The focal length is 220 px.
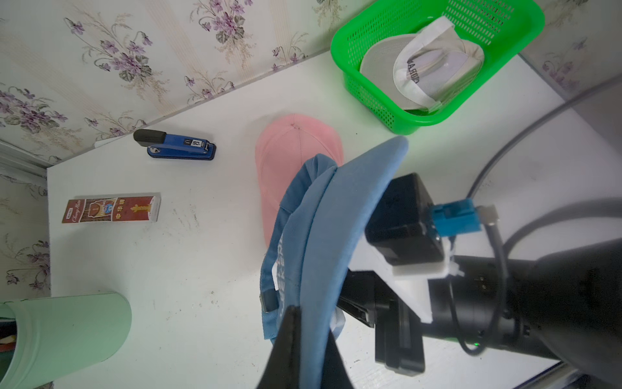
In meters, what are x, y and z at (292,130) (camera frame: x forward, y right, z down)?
(0.360, -0.024, -0.095)

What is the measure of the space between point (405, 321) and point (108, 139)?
694 millimetres

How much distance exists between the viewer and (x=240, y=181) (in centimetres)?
46.1

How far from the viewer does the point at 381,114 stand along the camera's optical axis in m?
0.46

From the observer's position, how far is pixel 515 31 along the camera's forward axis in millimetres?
445

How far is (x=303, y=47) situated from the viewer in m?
0.56

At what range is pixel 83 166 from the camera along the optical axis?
50.0 centimetres

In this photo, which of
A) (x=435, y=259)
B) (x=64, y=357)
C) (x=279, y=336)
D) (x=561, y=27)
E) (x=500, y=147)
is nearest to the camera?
(x=279, y=336)

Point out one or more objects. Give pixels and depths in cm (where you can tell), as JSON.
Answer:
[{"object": "blue stapler", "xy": [178, 147], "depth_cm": 45.3}, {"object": "blue baseball cap", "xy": [336, 208]}, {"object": "pink cap", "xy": [293, 147], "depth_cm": 34.8}, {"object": "brown box", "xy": [111, 208], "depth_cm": 44.6}]

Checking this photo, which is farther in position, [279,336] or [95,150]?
[95,150]

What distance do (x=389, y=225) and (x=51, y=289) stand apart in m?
0.67

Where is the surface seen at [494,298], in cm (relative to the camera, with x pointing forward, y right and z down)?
(14.2, 12.2, 6.5)

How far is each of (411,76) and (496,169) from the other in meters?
0.24

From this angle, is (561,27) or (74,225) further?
(561,27)

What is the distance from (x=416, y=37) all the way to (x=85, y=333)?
2.586 feet

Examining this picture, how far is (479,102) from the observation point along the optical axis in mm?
478

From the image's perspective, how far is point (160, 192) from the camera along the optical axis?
1.530 ft

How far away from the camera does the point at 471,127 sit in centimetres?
46.1
